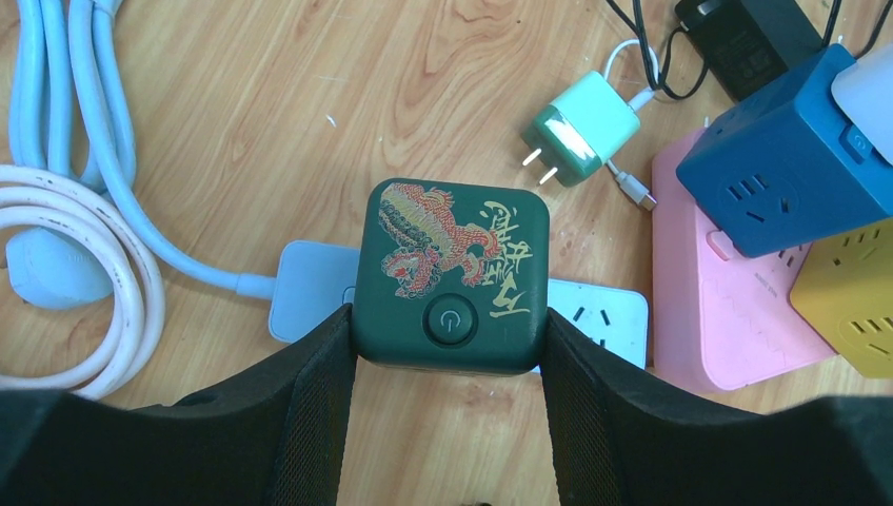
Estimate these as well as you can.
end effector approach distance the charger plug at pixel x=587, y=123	11.6 centimetres
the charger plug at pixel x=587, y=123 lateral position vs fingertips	Right 6.5 centimetres
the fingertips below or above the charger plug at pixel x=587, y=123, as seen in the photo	Below
